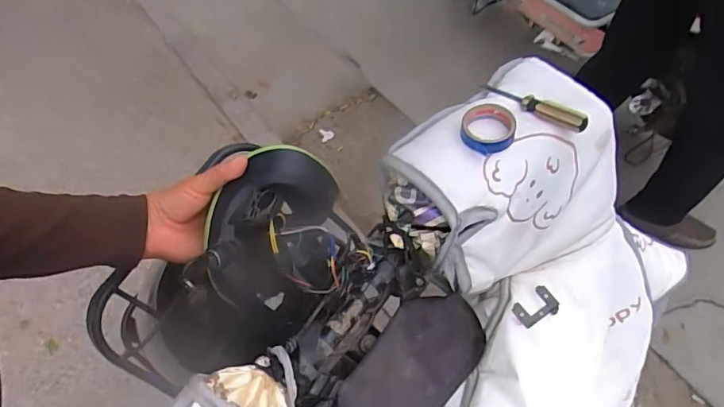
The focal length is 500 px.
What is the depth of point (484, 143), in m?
0.469
